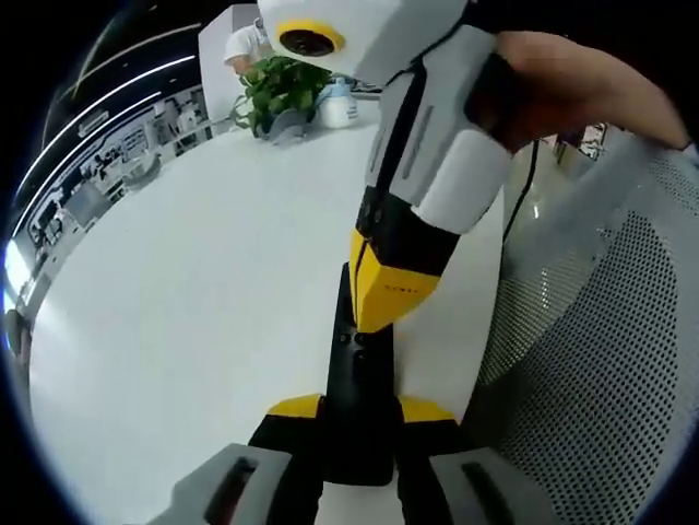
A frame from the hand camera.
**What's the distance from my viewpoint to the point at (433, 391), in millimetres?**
124 millimeters

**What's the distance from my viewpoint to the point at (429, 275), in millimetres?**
78 millimeters

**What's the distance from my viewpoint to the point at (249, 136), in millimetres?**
591 millimeters

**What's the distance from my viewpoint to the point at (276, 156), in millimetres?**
394 millimeters

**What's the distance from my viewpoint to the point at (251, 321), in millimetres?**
159 millimeters

